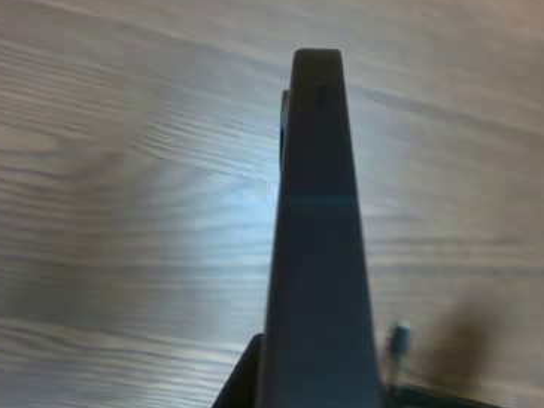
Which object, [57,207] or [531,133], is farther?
[531,133]

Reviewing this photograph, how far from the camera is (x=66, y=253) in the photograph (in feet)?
1.095

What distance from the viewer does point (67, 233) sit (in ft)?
1.095

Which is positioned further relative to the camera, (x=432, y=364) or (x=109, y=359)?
(x=432, y=364)

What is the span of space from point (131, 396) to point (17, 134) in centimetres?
19.5

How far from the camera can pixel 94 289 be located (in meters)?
0.337

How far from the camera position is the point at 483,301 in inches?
15.79

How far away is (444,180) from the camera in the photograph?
0.393 metres

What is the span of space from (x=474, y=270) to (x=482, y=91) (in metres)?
0.151

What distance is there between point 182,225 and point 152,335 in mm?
80

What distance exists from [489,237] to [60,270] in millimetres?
334

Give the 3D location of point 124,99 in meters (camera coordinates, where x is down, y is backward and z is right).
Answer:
(-0.074, -0.341, -0.103)

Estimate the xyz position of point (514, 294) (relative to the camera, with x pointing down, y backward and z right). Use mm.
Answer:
(77, -408, 208)

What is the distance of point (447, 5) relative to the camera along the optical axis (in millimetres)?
394

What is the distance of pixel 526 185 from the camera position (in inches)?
16.16

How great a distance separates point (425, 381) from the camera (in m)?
0.390

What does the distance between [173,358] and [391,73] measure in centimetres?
27.3

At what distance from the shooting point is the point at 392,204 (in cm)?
38.3

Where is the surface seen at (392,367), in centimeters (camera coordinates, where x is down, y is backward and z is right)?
(12.9, -38.4, 9.6)

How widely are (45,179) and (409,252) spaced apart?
274 millimetres

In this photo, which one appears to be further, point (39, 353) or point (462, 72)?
point (462, 72)
